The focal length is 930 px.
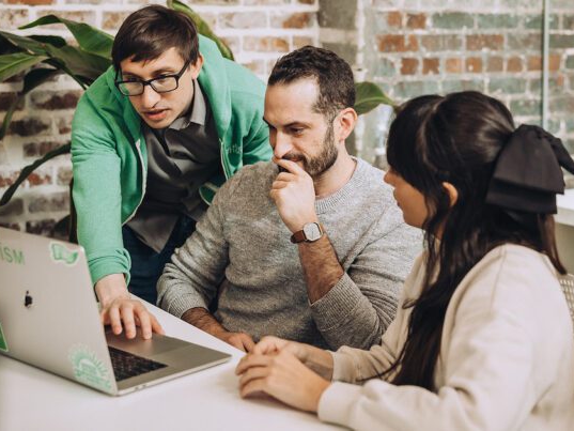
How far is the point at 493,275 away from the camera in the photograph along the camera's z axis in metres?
1.24

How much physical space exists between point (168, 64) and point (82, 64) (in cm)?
54

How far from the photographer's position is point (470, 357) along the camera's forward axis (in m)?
1.16

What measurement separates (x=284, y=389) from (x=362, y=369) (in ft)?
0.85

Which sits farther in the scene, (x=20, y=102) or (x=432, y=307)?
(x=20, y=102)

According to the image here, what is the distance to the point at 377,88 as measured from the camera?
2897 mm

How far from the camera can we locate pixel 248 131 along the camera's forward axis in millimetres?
2474

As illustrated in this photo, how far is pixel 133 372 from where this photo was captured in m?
1.49

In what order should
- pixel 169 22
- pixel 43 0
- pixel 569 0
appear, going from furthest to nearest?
pixel 569 0 > pixel 43 0 > pixel 169 22

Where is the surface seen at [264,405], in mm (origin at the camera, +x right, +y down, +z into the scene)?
(-33, 275, 1348)

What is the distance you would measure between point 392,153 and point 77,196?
1106mm

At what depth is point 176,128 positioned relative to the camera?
7.96 feet

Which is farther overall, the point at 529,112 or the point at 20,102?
the point at 529,112

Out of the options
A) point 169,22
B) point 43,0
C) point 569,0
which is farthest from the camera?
point 569,0

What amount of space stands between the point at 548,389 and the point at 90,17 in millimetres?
2343

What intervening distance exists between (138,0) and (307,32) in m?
0.69

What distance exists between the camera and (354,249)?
202 cm

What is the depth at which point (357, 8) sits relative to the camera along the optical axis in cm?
335

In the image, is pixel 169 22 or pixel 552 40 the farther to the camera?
pixel 552 40

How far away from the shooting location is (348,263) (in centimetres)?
202

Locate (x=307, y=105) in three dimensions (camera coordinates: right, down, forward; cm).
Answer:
(4, -24, 203)

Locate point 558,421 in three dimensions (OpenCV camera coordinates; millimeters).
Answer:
(359, 273, 1232)

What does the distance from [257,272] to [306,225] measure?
0.80 feet
